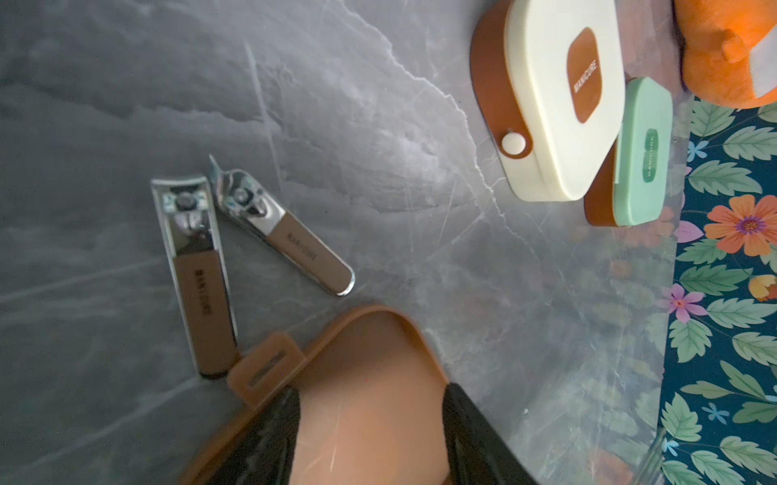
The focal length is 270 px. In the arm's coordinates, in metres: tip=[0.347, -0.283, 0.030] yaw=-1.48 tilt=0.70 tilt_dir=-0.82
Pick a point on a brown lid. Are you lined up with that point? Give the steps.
Brown lid: pixel (369, 378)
Where the gripper would land if lowered straight down: (355, 378)
Offset right in the picture ≈ 0.006 m
Offset up in the picture ≈ -0.002 m
Picture right, in the arm's axes = (cos(yaw), sin(yaw)) = (cos(-1.48), sin(-1.48)) = (0.091, -0.996)
Picture up, in the arm's axes = (-sin(yaw), cos(yaw)) = (0.996, 0.091)
Move = offset right × picture right + offset up × picture up = 0.006 × (0.091, -0.996) + (-0.002) × (0.996, 0.091) = (-0.001, -0.006) m
Target = tip + move = (0.347, -0.283) + (-0.001, -0.006) = (0.346, -0.289) m
Distance to move = √((-0.001)² + (-0.006)²) = 0.006 m
Lined up (within 0.02 m)? 0.006 < 0.02, so yes
